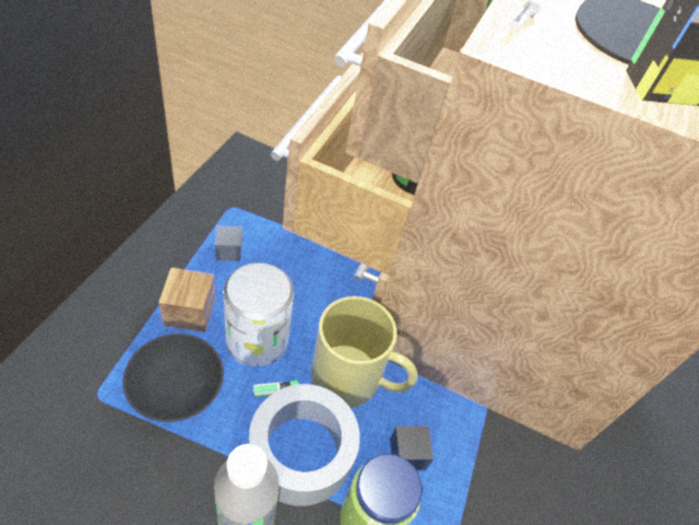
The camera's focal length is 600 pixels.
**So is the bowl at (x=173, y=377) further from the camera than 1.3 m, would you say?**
No

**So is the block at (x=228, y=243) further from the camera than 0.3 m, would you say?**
Yes

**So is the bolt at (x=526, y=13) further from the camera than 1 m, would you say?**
No

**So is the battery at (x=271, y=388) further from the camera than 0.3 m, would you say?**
Yes

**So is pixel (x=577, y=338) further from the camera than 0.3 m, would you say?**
Yes

